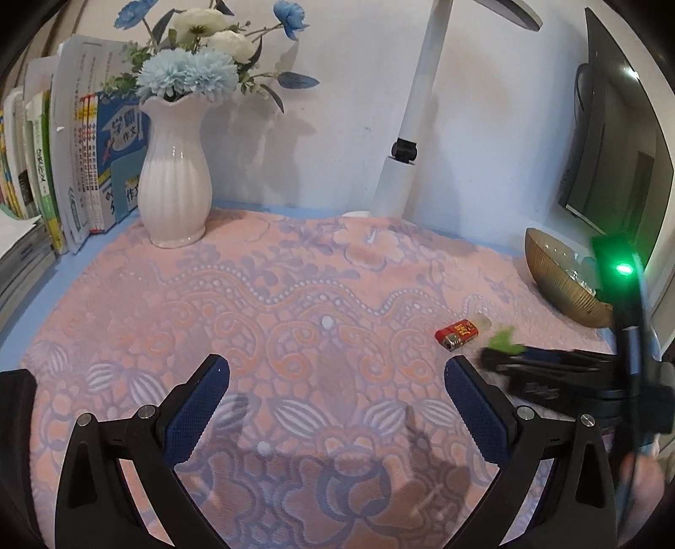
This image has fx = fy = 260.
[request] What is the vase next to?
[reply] The vase is next to a row of books.
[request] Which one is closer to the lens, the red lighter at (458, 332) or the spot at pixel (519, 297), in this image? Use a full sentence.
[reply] Measured from the camera, the closer of the red lighter at (458, 332) and the spot at pixel (519, 297) is the red lighter at (458, 332).
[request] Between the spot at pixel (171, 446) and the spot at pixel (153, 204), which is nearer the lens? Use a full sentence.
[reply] Looking at the spot at pixel (153, 204) and the spot at pixel (171, 446), the camera sits closer to the spot at pixel (171, 446).
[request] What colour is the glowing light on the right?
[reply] Green
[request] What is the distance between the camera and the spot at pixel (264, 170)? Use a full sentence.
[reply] The distance from the camera to the spot at pixel (264, 170) comes out to 38.8cm.
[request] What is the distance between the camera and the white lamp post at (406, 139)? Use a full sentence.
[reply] The camera is separated from the white lamp post at (406, 139) by 30.3cm.
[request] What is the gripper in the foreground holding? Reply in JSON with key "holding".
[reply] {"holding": null}
